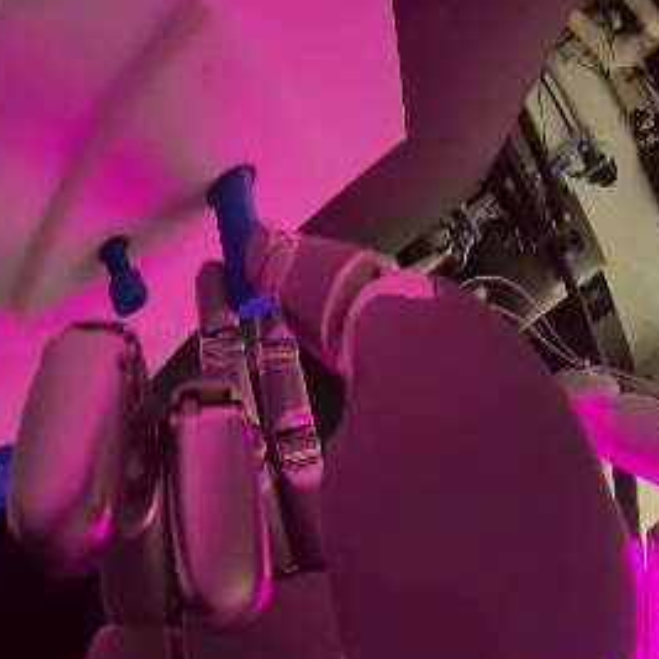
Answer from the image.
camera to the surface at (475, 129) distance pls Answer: approximately 275 mm
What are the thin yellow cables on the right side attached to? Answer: The thin cables look whitish, not yellow.
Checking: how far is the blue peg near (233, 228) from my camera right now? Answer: approximately 118 mm
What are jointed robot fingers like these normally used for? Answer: They are normally used for gripping and handling objects.
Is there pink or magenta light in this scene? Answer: Yes, a strong pink-magenta light colours much of the scene.
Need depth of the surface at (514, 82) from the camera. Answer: approximately 224 mm
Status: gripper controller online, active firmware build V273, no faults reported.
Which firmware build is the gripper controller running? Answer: Build V273
